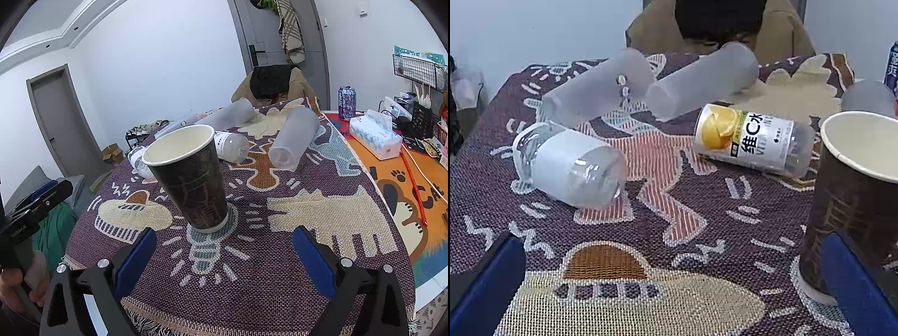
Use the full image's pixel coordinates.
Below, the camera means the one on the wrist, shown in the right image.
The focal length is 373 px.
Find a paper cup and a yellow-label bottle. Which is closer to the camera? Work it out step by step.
Paper cup: at (864, 201), depth ≈ 19.6 cm
Yellow-label bottle: at (753, 139), depth ≈ 39.4 cm
Comparison: 19.6 < 39.4
Closer: paper cup
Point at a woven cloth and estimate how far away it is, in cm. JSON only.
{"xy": [646, 323], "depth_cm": 24.3}
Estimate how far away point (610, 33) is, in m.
1.859
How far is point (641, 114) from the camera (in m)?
0.547
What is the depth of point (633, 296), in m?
0.263
